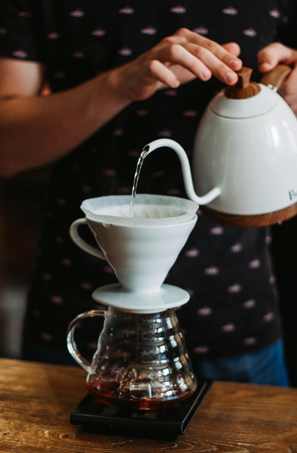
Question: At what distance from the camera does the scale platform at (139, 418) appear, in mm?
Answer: Approx. 682 millimetres.

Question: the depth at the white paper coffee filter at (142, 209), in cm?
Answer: Approx. 74.3 centimetres.

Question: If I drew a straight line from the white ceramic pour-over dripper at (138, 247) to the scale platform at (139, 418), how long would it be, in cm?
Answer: Approx. 17.4 centimetres.

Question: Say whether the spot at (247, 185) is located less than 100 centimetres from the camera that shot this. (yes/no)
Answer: Yes.

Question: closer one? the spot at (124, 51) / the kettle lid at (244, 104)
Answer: The kettle lid at (244, 104).

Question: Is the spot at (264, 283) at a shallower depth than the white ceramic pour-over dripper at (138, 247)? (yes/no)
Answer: No.

